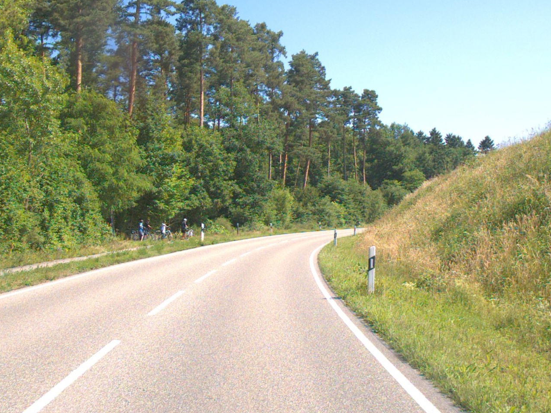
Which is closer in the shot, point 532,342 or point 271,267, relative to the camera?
point 532,342

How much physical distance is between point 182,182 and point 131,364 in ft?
175

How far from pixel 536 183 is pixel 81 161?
2918cm

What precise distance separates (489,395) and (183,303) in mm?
7368

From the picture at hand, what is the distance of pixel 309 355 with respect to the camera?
7.92 meters

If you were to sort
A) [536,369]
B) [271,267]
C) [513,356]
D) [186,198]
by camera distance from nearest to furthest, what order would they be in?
[536,369] < [513,356] < [271,267] < [186,198]

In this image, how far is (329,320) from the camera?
1075 cm

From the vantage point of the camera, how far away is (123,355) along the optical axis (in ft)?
25.2

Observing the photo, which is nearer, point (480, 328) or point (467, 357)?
point (467, 357)

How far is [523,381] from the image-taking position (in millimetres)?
6479

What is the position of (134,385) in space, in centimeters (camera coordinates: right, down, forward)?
(-129, 156, 630)

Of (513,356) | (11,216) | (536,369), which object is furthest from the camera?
(11,216)

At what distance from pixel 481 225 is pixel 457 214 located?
164 inches

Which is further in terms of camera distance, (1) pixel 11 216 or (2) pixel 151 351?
(1) pixel 11 216

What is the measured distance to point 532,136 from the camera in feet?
86.9

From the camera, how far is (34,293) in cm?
1342

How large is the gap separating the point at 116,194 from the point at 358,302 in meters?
34.6

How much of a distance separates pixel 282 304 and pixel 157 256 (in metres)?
14.5

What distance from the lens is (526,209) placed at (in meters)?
16.7

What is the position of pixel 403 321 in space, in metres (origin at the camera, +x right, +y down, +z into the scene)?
(1.76, 1.52, 9.71)

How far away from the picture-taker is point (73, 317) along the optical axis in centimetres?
1030

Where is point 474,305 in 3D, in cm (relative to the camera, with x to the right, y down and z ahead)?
(334, 159, 1189)

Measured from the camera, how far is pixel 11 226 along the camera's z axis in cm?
2472
